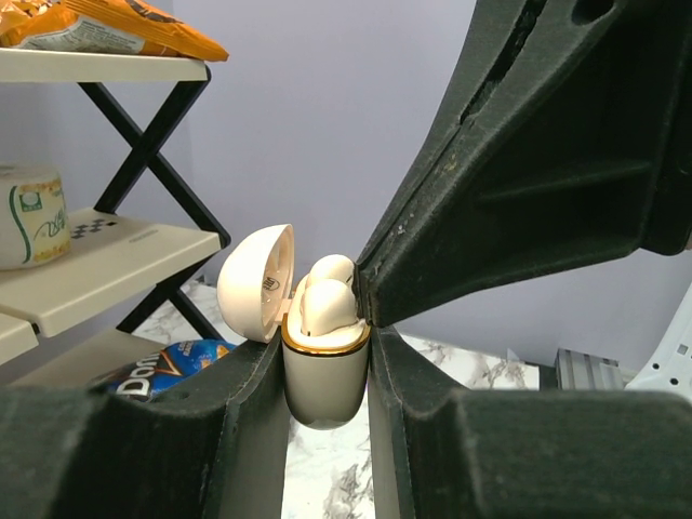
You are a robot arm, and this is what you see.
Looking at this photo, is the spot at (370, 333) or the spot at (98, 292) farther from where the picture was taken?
the spot at (98, 292)
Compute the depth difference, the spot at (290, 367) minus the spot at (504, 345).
-656 millimetres
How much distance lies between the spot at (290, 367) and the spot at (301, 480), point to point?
442 millimetres
